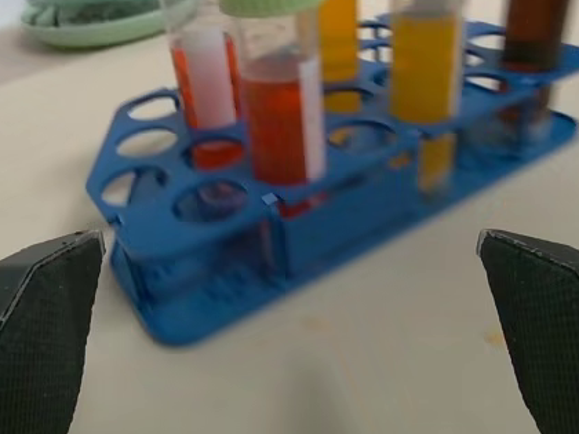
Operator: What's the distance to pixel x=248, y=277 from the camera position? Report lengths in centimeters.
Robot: About 21.8 cm
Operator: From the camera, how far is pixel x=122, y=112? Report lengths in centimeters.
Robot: About 27.0 cm
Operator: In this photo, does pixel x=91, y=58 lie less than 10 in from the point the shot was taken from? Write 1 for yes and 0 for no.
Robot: 0
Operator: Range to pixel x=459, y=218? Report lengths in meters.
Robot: About 0.245 m
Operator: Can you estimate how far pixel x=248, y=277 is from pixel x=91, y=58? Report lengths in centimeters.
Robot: About 34.4 cm
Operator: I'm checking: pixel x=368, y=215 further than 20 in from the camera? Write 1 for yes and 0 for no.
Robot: 0
